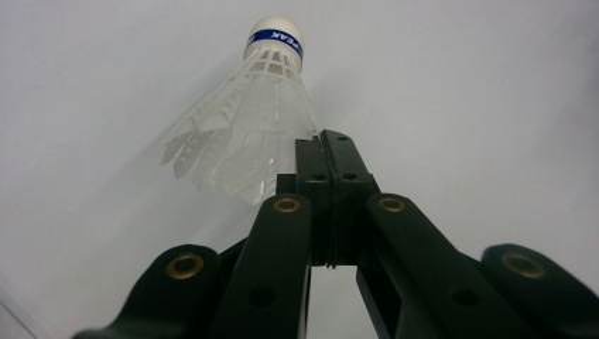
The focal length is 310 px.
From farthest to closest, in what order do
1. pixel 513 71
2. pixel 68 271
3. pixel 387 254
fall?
1. pixel 513 71
2. pixel 68 271
3. pixel 387 254

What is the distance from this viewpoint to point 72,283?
6.64 inches

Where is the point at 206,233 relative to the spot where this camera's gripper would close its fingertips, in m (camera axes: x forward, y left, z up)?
(0.075, 0.060, -0.043)

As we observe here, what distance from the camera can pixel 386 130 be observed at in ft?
0.691

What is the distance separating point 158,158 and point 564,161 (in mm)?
285

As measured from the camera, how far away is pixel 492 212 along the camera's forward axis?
210 millimetres

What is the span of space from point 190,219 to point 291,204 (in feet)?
0.400

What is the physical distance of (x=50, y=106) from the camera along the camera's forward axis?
0.184m

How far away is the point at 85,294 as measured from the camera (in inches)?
6.63

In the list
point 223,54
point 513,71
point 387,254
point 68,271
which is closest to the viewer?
point 387,254

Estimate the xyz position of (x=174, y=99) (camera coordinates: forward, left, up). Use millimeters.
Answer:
(195, 80, 45)

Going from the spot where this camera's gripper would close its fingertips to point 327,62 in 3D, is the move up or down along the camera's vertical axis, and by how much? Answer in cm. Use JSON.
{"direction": "up", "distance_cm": 7.0}

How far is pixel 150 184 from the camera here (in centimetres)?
18.4

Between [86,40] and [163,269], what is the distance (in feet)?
0.657

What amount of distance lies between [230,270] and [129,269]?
137 millimetres

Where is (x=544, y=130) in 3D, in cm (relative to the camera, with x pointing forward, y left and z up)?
(22.8, -18.4, 2.9)

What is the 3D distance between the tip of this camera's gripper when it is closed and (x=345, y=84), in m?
0.122

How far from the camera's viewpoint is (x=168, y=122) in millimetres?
191

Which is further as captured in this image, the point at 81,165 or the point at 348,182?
the point at 81,165

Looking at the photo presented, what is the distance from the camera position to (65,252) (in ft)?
0.561

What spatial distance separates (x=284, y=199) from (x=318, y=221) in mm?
13

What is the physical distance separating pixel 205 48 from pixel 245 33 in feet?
0.095

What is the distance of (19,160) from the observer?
0.176m

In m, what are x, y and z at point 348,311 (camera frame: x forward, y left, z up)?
(0.186, -0.030, -0.086)

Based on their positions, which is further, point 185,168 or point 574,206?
point 574,206

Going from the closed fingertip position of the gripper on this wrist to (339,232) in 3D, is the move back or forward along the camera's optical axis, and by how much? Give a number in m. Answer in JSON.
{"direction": "back", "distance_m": 0.022}
